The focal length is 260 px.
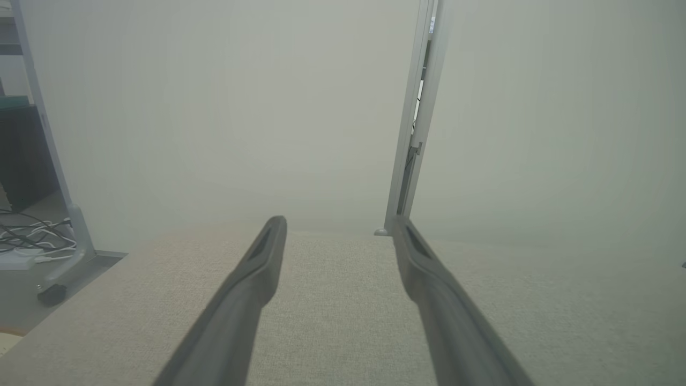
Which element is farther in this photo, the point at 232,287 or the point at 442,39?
the point at 442,39

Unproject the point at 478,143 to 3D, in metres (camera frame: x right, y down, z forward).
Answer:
(0.356, -0.163, 0.688)

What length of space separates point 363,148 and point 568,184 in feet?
1.917

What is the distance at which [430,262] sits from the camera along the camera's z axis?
81mm

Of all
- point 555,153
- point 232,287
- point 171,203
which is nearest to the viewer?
point 232,287

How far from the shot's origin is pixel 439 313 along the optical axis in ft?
0.218

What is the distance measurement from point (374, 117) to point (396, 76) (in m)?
0.105

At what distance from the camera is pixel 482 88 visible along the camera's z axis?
2.088 ft

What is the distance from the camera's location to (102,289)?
319mm

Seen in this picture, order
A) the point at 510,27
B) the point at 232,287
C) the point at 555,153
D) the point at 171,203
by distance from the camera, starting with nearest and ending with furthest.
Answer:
the point at 232,287 < the point at 510,27 < the point at 555,153 < the point at 171,203

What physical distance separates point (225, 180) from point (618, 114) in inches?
41.50

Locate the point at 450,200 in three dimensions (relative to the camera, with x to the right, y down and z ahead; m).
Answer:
(0.309, -0.014, 0.756)

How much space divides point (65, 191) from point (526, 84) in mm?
1318

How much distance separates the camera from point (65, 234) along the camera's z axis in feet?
3.396

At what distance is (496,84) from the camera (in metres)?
0.631

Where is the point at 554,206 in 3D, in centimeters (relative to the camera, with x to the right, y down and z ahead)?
(61.1, 0.5, 74.5)

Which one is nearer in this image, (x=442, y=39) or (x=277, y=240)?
(x=277, y=240)

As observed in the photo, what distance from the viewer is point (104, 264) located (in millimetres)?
881

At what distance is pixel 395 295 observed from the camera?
0.329 m

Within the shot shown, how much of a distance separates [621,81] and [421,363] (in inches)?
33.18

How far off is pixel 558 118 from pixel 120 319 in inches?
36.99

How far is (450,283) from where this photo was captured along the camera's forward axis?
74 mm

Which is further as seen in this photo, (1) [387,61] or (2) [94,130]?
(2) [94,130]
